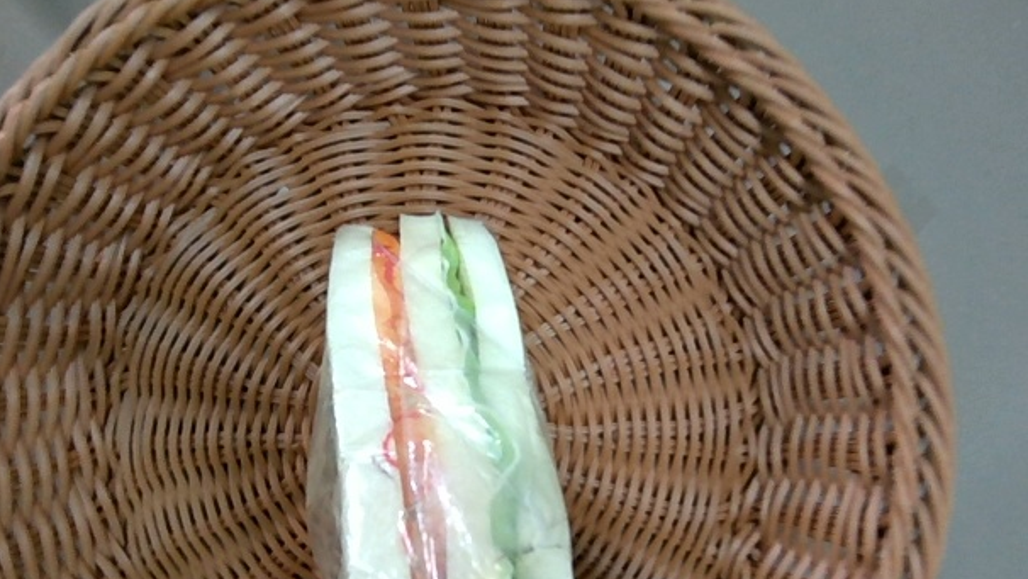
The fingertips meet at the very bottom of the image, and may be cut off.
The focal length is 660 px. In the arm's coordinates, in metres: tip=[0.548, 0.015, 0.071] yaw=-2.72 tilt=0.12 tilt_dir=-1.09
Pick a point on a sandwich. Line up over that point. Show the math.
Sandwich: pixel (441, 528)
Going straight down, the gripper lands at: (441, 563)
Gap right in the picture ≈ 0.003 m
Gap up in the picture ≈ 0.018 m
Picture right, in the arm's axes = (cos(yaw), sin(yaw)) = (cos(-2.72), sin(-2.72)) = (-0.912, -0.409)
Picture up, in the arm's axes = (-sin(yaw), cos(yaw)) = (0.409, -0.912)
Move = gap right × picture right + gap up × picture up = 0.003 × (-0.912, -0.409) + 0.018 × (0.409, -0.912) = (0.005, -0.018) m
New position = tip + move = (0.548, 0.015) + (0.005, -0.018) = (0.553, -0.003) m
Length of the move = √(0.005² + (-0.018)²) = 0.019 m
Lined up before moving (within 0.02 m)? 0.019 < 0.02, so yes
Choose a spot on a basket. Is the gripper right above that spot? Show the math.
Basket: pixel (740, 277)
Going straight down, the gripper lands at: (441, 563)
Gap right in the picture ≈ 0.093 m
Gap up in the picture ≈ 0.073 m
Picture right, in the arm's axes = (cos(yaw), sin(yaw)) = (cos(-2.72), sin(-2.72)) = (-0.912, -0.409)
Picture up, in the arm's axes = (-sin(yaw), cos(yaw)) = (0.409, -0.912)
Move = gap right × picture right + gap up × picture up = 0.093 × (-0.912, -0.409) + 0.073 × (0.409, -0.912) = (-0.055, -0.105) m
New position = tip + move = (0.548, 0.015) + (-0.055, -0.105) = (0.493, -0.090) m
Length of the move = √((-0.055)² + (-0.105)²) = 0.119 m
Lined up (within 0.02 m)? 0.119 ≥ 0.02, so no
